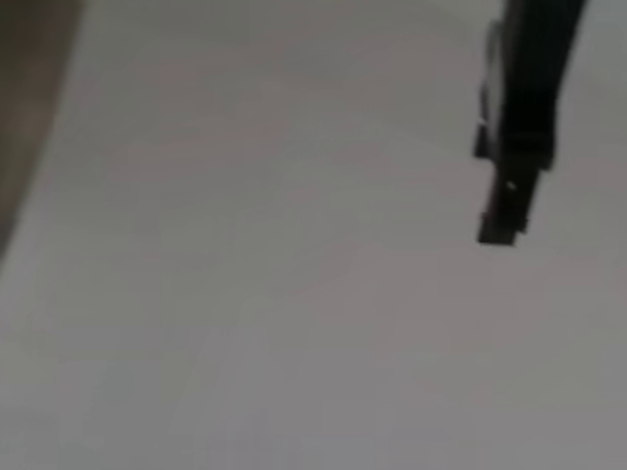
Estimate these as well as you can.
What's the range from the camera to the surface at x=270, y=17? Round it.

53 cm

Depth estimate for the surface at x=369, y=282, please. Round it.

50 cm

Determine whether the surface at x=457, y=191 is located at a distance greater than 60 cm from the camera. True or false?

False

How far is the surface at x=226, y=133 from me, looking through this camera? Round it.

52 cm

